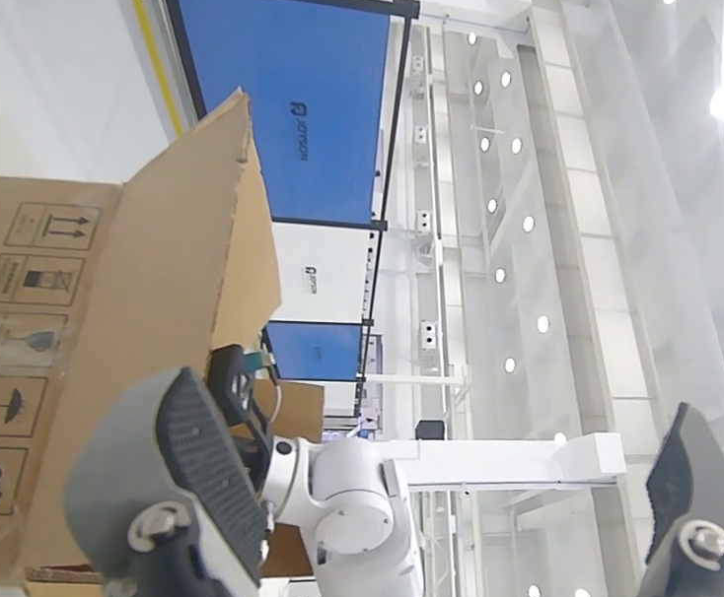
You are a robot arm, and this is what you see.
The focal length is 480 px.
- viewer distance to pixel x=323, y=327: 465 centimeters.
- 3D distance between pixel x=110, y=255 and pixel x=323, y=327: 437 centimeters.
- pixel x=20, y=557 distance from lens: 22 centimeters.
